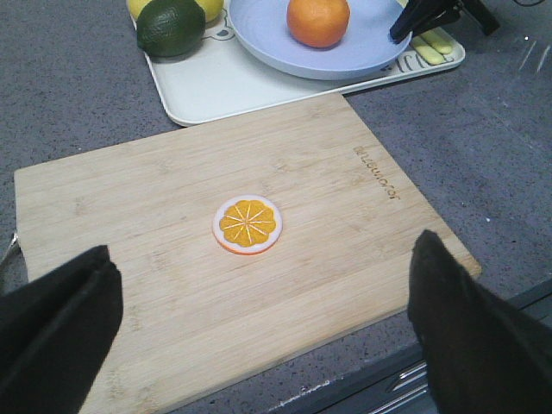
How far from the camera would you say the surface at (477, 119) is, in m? About 0.458 m.
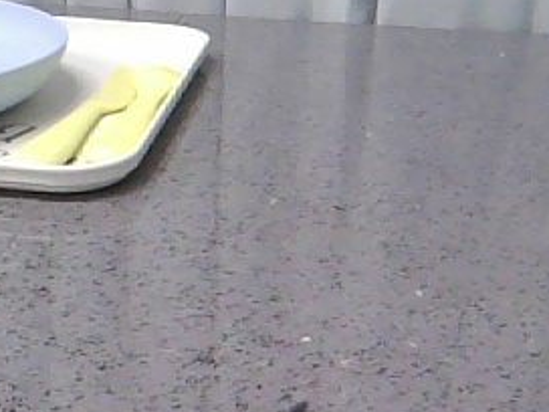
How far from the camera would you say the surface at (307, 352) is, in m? About 0.307 m.
